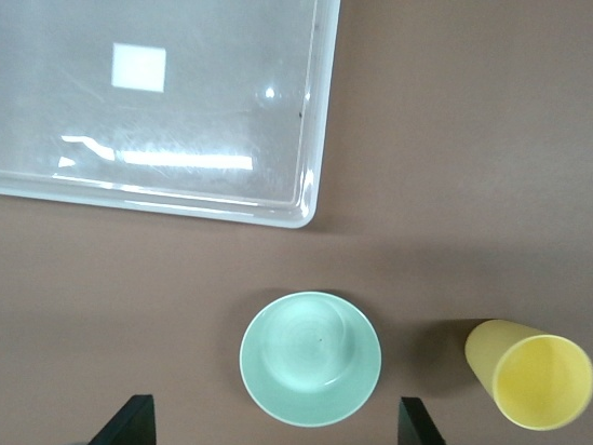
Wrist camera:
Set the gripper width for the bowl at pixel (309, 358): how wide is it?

0.122 metres.

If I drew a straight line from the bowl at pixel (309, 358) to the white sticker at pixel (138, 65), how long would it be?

0.303 metres.

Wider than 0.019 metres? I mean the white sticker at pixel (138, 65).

Yes.

